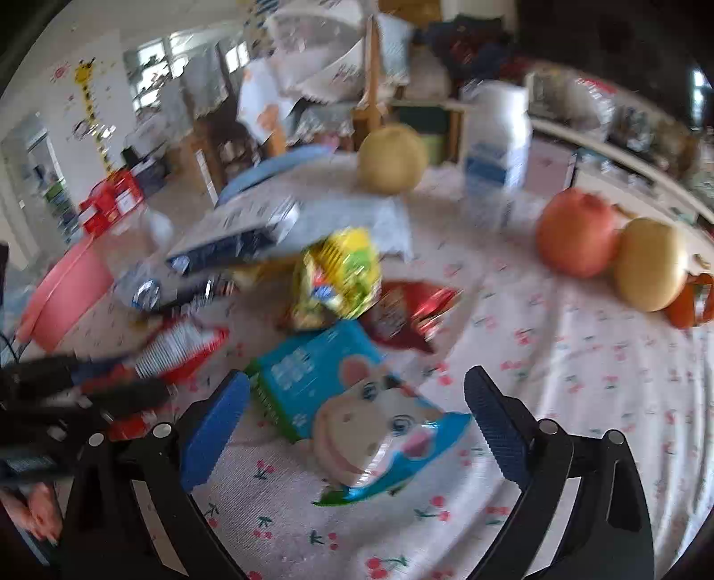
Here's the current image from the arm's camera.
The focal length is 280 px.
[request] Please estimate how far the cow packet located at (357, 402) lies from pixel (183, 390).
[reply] My estimate is 126 mm.
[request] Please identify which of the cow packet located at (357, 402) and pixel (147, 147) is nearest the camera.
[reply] The nearer one is the cow packet located at (357, 402).
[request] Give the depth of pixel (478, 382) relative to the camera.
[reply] Roughly 98 mm.
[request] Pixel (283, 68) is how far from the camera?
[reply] Estimated at 863 mm.
